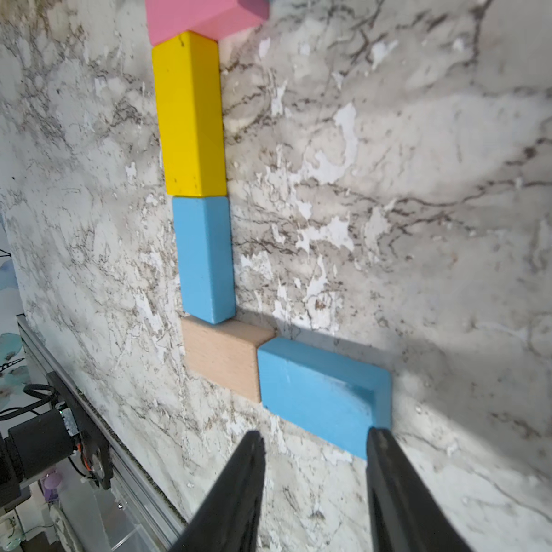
Which horizontal direction in the image must a gripper holding the tan block @ 221,346 go to deliver it to the spine light blue block @ 323,389, left or right? Answer in JSON.
Answer: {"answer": "right"}
If the picture were gradually cropped from its left side, which of the spine light blue block @ 323,389 or the tan block @ 221,346 would survive longer? Answer in JSON.
Answer: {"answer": "the spine light blue block"}
